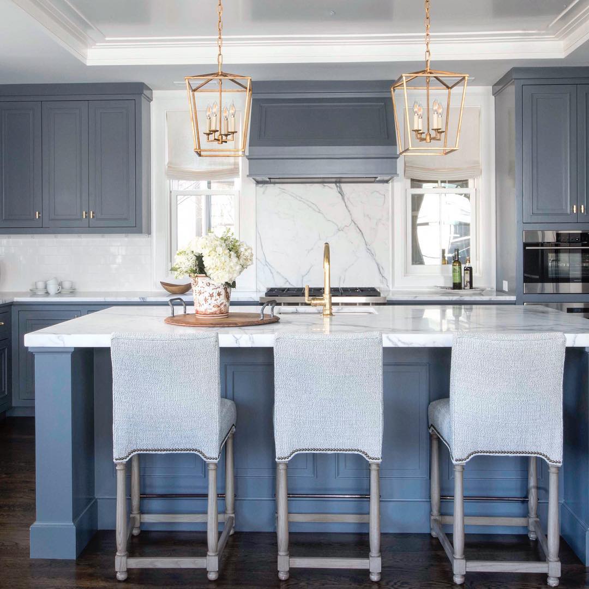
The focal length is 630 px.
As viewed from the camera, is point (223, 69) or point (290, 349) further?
point (223, 69)

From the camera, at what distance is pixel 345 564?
2.38 metres

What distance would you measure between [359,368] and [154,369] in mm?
736

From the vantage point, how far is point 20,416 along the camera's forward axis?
193 inches

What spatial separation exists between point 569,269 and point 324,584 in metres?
3.23

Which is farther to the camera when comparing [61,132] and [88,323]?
[61,132]

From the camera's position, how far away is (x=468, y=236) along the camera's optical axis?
543 cm

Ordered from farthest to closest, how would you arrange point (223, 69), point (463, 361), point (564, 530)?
point (223, 69), point (564, 530), point (463, 361)

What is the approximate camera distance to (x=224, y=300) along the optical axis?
114 inches

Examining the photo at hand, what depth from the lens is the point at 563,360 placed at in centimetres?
223

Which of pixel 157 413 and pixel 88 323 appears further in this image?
pixel 88 323

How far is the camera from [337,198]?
5.34 meters

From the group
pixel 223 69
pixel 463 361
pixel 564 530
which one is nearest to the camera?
pixel 463 361

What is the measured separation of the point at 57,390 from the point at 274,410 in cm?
93

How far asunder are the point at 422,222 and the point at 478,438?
337 centimetres

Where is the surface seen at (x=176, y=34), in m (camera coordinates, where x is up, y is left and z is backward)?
(1.80, 0.82, -4.38)

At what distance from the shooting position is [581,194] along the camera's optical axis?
4.66 m

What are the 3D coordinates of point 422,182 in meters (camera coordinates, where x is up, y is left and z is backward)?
(0.96, -1.10, -5.43)

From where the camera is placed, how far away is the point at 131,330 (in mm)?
2611

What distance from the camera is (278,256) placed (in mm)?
5387

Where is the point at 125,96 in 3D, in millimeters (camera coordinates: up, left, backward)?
(1563, 1339, -5000)

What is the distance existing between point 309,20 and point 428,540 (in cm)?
325

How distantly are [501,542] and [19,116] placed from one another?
4557 millimetres
